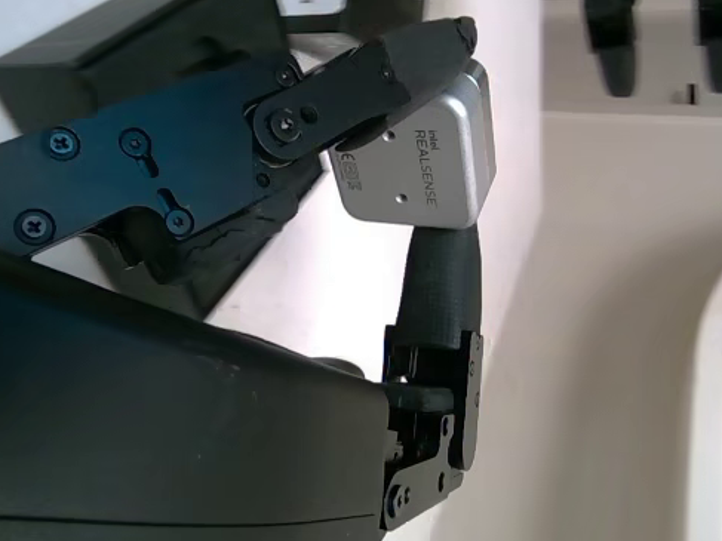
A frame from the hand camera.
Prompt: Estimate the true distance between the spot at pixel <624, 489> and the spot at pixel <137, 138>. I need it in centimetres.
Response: 79.7 cm

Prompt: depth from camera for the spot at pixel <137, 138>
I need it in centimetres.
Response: 7.6 cm

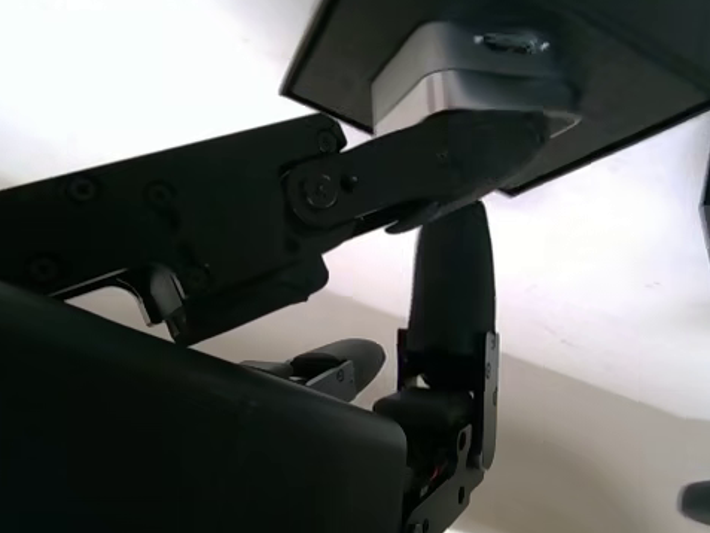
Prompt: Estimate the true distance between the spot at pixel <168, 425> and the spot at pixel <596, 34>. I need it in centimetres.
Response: 10.5 cm

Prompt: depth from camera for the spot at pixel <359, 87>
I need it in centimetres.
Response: 15.5 cm

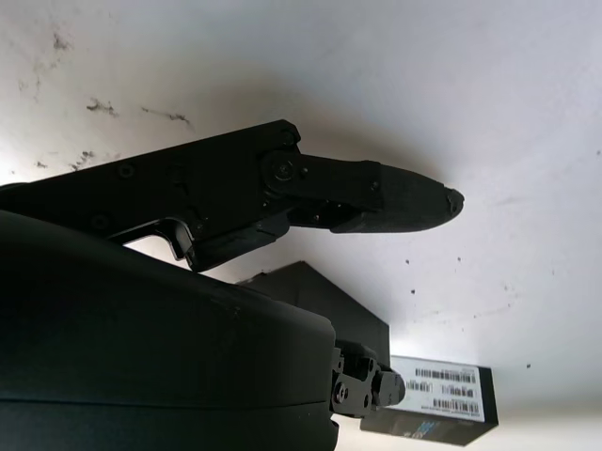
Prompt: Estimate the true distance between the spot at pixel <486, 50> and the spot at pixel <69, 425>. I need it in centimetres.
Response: 13.6 cm

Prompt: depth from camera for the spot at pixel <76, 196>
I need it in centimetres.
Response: 6.7 cm

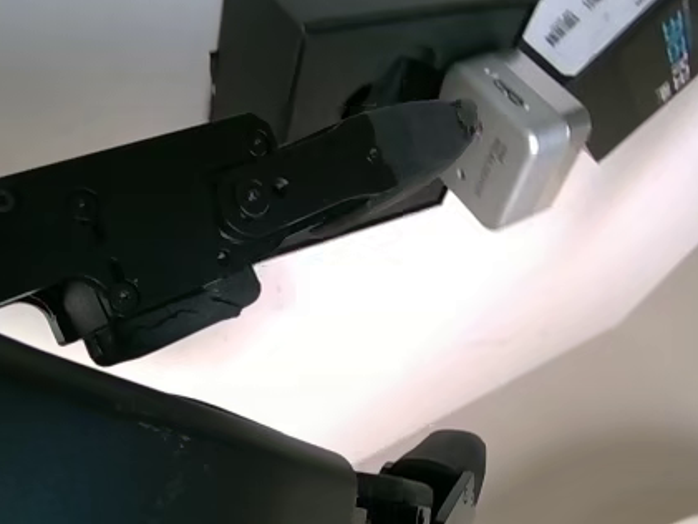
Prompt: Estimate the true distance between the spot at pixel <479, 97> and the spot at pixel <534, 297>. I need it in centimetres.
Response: 43.0 cm

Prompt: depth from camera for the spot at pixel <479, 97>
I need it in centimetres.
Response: 19.0 cm

